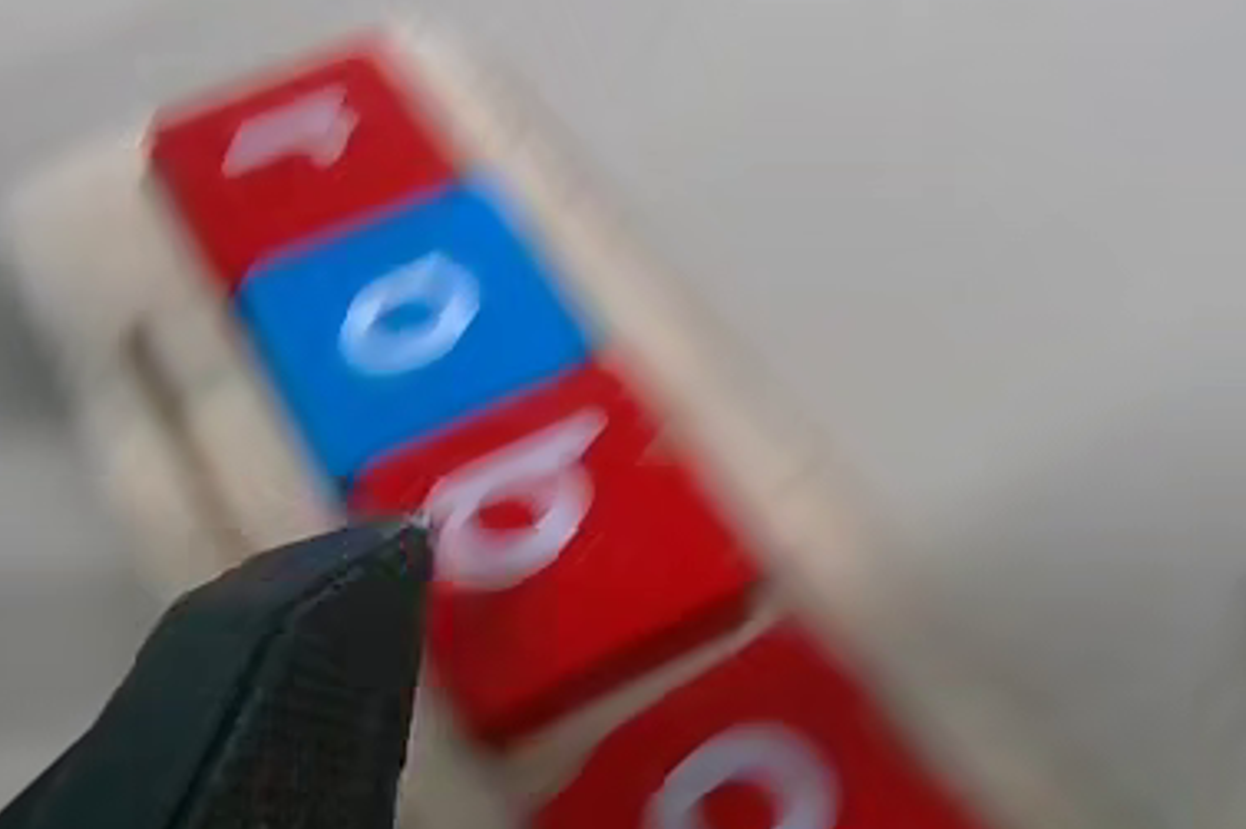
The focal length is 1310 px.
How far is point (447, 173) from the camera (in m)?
0.16
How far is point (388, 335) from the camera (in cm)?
14.2
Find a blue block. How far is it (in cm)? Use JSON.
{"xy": [421, 315], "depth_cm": 14.4}
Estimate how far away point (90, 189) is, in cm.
16.3
